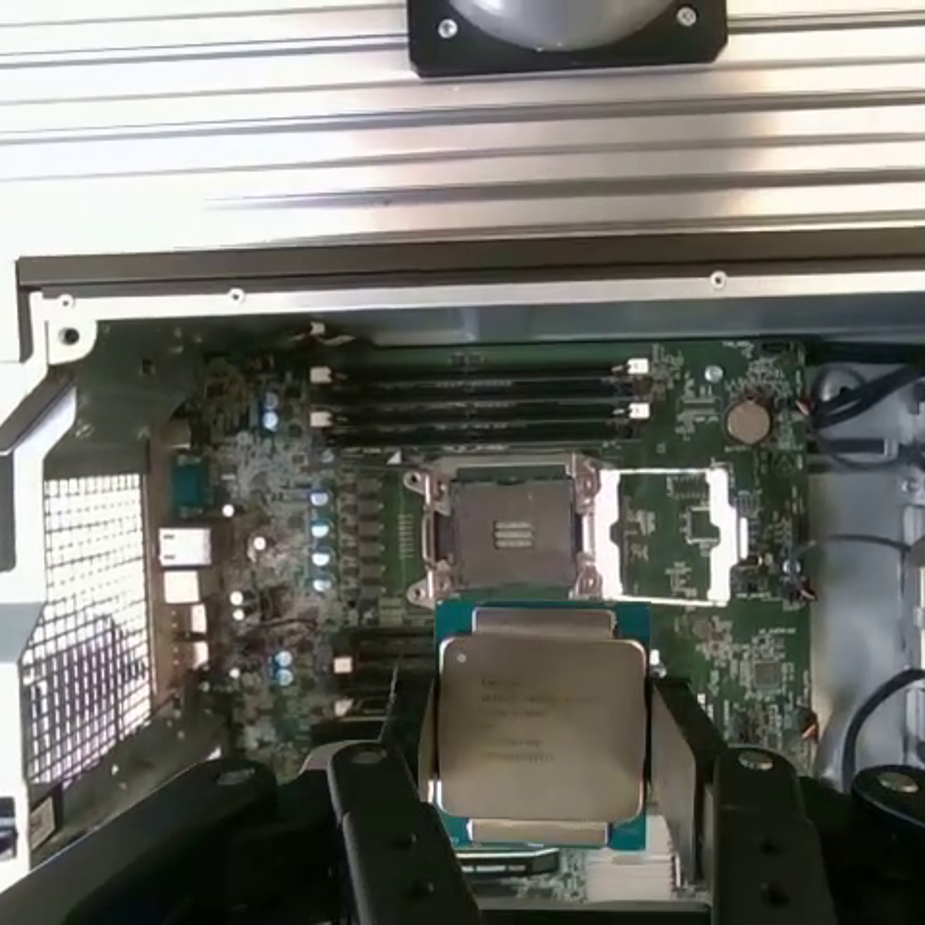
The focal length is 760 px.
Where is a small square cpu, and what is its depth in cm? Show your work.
Position in the image: (540, 708)
Edge pixels: (535, 843), (541, 604)
Span in the image = √((541 - 535)² + (843 - 604)²) = 239 px
Actual span ≈ 5.0 cm
Distance from the camera = focal length · actual span / span in the image = 760 · 5.0 / 239 = 15.9 cm
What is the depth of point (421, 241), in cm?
21.8
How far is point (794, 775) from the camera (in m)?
0.10
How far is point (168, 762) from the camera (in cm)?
32.9
